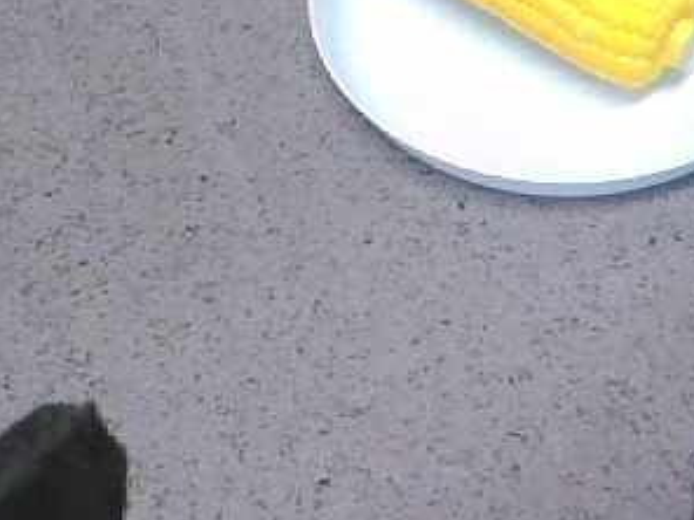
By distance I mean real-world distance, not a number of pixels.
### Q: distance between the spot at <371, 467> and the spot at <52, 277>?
12.6 cm

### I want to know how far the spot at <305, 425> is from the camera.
33.7 cm

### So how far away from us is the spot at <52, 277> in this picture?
37.9 cm

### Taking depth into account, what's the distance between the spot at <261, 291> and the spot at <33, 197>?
9.2 cm

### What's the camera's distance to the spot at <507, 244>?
36.1 cm

